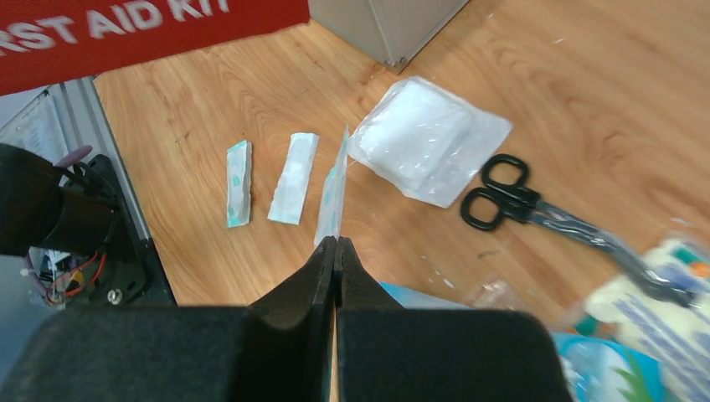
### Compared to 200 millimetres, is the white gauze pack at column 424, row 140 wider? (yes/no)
no

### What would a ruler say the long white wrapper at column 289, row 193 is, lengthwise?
88 millimetres

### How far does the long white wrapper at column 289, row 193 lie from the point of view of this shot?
334 millimetres

